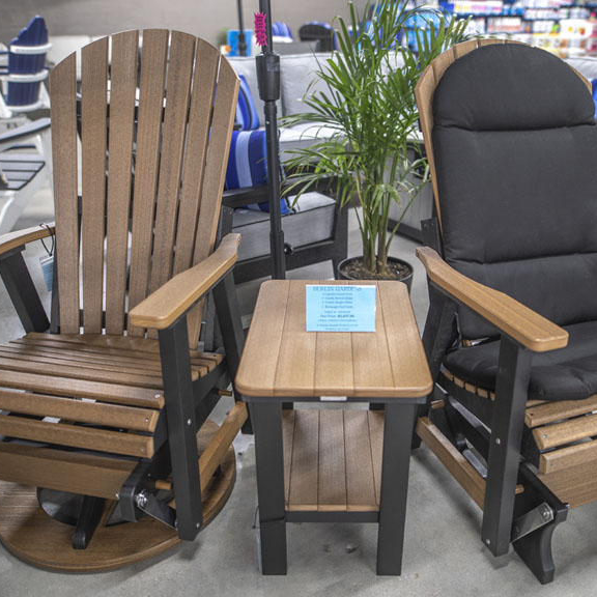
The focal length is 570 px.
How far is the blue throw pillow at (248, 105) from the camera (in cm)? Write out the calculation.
Endpoints: (244, 75), (243, 130)
Real size ≈ 33.1 cm
Size in pixels = √((244 − 243)² + (130 − 75)²) = 55 px
Depth = focal length × real size ÷ size in pixels = 570 × 33.1 ÷ 55 = 343.0 cm
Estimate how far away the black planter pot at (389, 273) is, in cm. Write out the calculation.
Endpoints: (338, 263), (413, 277)
Real size ≈ 32.8 cm
Size in pixels = √((413 − 338)² + (277 − 263)²) = 76 px
Depth = focal length × real size ÷ size in pixels = 570 × 32.8 ÷ 76 = 246.0 cm
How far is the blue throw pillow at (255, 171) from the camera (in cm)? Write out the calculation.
Endpoints: (234, 130), (265, 211)
Real size ≈ 32.7 cm
Size in pixels = √((265 − 234)² + (211 − 130)²) = 87 px
Depth = focal length × real size ÷ size in pixels = 570 × 32.7 ÷ 87 = 214.2 cm
